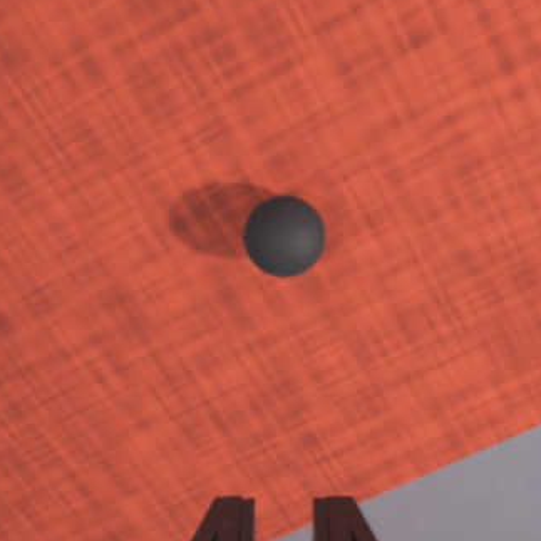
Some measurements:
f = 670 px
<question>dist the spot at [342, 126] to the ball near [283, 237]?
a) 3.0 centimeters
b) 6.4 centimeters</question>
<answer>b) 6.4 centimeters</answer>
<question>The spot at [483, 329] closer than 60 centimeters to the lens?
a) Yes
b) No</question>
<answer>a) Yes</answer>
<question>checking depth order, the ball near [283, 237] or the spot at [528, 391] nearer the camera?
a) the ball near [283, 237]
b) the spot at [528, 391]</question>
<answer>a) the ball near [283, 237]</answer>
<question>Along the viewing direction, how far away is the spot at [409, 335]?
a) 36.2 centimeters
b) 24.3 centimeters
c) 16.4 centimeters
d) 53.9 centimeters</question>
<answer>a) 36.2 centimeters</answer>
